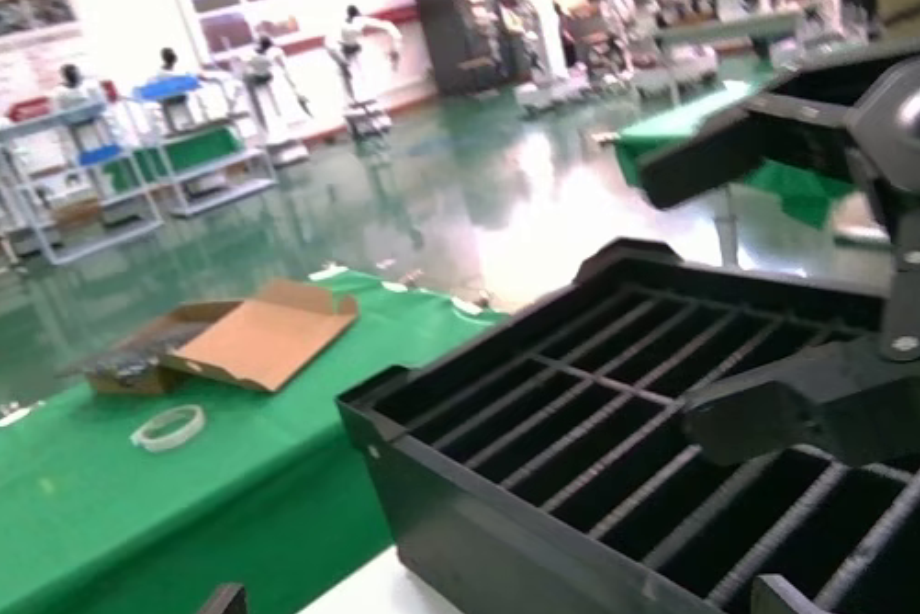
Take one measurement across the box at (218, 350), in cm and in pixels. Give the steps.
Real size ≈ 43.4 cm
Endpoints: (90, 385), (356, 313)
Size in pixels = √((356 - 90)² + (385 - 313)²) = 276 px
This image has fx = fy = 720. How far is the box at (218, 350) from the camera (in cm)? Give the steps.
Depth = focal length × real size / size in pixels = 720 × 43.4 / 276 = 113.2 cm
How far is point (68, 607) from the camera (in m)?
0.723
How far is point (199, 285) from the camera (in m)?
4.441
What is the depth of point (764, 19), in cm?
386.2
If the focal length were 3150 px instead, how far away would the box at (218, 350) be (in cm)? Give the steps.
Depth = focal length × real size / size in pixels = 3150 × 43.4 / 276 = 495.3 cm
